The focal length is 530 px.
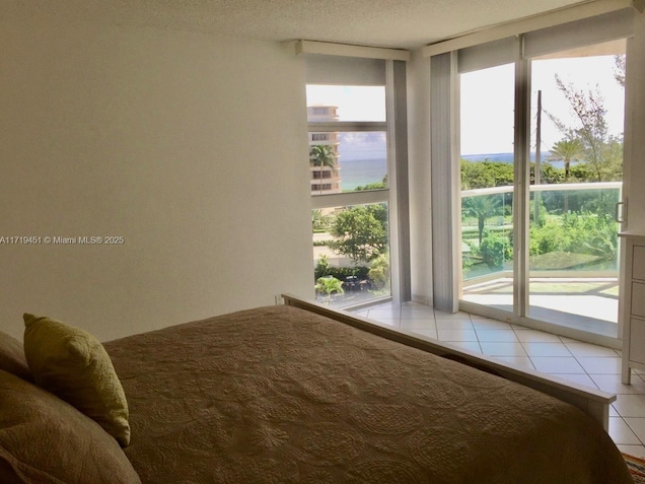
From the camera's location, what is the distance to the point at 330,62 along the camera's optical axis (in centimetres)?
448

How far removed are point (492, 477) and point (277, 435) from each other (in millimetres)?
582

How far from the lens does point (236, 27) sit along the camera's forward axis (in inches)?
145

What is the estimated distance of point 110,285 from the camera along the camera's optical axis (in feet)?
11.6

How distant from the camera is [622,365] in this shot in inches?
126

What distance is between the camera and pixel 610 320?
12.4ft

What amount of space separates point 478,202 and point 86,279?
3194 mm

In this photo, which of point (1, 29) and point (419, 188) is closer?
point (1, 29)

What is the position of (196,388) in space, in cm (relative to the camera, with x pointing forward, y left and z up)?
(185, 44, -51)

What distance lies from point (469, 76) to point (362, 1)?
1694 millimetres

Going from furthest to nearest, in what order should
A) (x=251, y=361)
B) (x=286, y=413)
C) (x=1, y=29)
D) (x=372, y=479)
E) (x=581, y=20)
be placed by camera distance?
(x=581, y=20) → (x=1, y=29) → (x=251, y=361) → (x=286, y=413) → (x=372, y=479)

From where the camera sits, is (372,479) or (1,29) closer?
(372,479)

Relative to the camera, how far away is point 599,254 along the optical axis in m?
3.81

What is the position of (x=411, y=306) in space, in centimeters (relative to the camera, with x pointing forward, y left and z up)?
(507, -85, -62)

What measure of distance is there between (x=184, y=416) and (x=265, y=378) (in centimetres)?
34

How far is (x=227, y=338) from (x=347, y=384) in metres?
0.76

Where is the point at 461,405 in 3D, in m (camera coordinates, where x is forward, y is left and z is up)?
(1.60, -0.42, -0.50)

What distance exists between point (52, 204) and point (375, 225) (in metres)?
2.79

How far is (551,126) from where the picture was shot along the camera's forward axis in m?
4.00

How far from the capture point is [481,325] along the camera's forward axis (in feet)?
14.5

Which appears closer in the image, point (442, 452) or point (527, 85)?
point (442, 452)

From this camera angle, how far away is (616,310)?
3.75 meters

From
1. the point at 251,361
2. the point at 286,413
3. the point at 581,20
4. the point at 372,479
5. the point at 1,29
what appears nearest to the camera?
the point at 372,479
